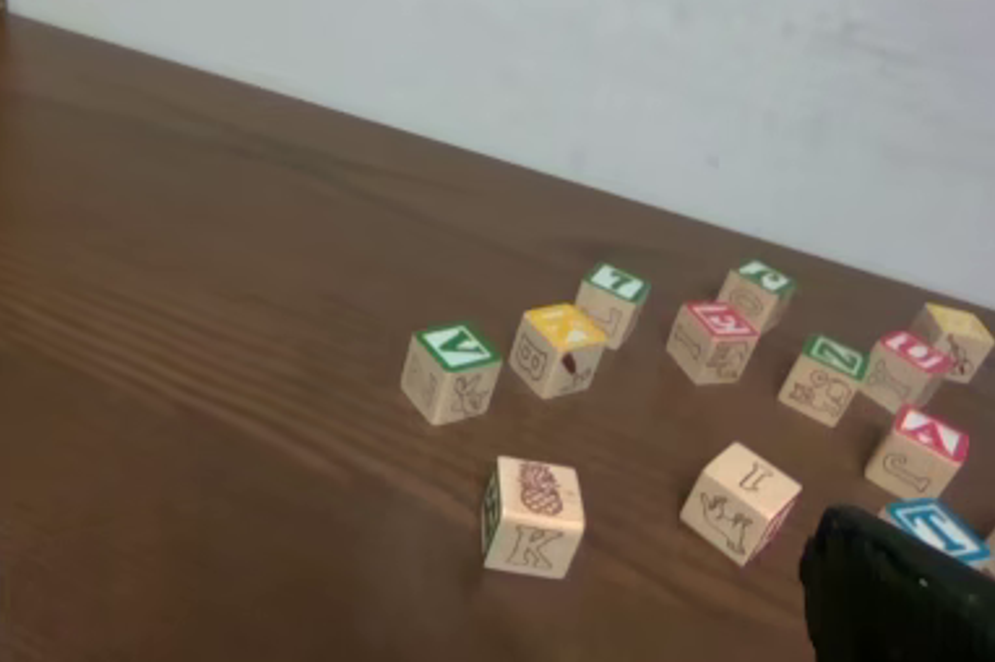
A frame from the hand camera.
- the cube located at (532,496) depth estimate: 0.300 m
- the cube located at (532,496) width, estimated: 0.036 m
